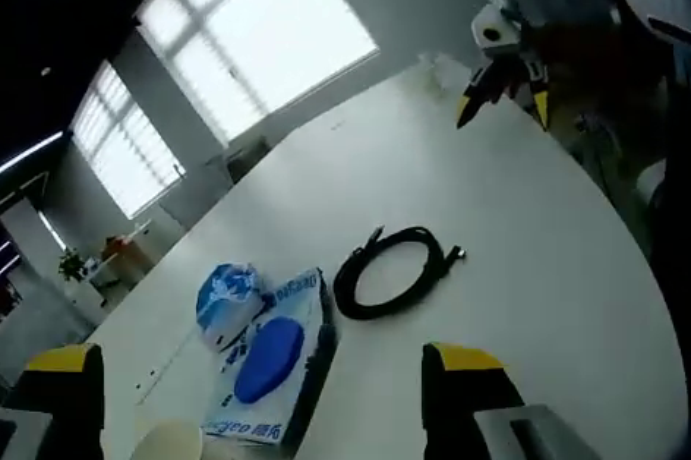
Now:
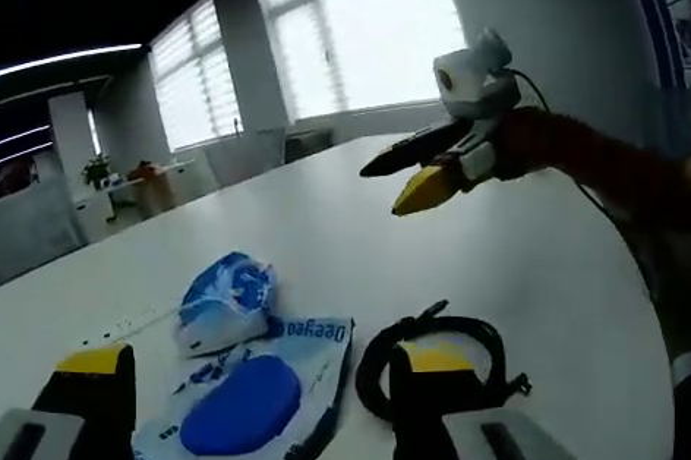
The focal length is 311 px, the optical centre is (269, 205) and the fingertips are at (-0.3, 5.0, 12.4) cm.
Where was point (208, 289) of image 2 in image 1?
[211, 296]
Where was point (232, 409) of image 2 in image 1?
[261, 364]
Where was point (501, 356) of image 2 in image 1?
[436, 245]
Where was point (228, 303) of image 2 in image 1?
[228, 298]
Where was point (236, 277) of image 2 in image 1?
[228, 281]
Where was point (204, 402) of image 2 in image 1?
[242, 370]
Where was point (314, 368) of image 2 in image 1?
[304, 310]
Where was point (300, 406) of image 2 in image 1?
[305, 336]
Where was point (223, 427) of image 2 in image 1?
[259, 377]
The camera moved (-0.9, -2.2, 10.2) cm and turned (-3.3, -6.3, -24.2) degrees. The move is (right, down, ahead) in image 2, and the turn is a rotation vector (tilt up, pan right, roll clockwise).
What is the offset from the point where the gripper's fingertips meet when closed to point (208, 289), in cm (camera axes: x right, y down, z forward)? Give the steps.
In image 1: (211, 296)
Lens distortion: small
Corrected for the turn = (211, 296) rotated by (3.3, 6.3, 24.2) degrees = (218, 252)
Shift in y = 252 − 289 = -37 px
Pixels from centre = 252 − 205 = 47 px
Depth = (focal length × move down − pixels from centre × move ahead) ÷ shift = (311 × (-2.2) − 47 × 10.2) ÷ (-37) = (-684.2 − 479.4) ÷ (-37) = -1163.6 ÷ (-37) = 31.4 cm
Right of the camera ≈ -6.4 cm
Down from the camera ≈ 8.8 cm
From the fingertips = (right, down, depth) − fingertips = (-6.4, 8.8, 31.4) − (-0.3, 5.0, 12.4) = (-6.1, 3.8, 19.0) cm
Is that point where the fingertips would close? no
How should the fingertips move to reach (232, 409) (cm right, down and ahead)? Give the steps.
In image 1: (261, 364)
Lens distortion: too large to triangulate
Depth ≈ 19.5 cm
Right of the camera ≈ -2.8 cm
Down from the camera ≈ 15.3 cm
From the fingertips = (right, down, depth) − fingertips = (-2.8, 15.3, 19.5) − (-0.3, 5.0, 12.4) = (-2.5, 10.3, 7.1) cm
Is that point where the fingertips would close? no
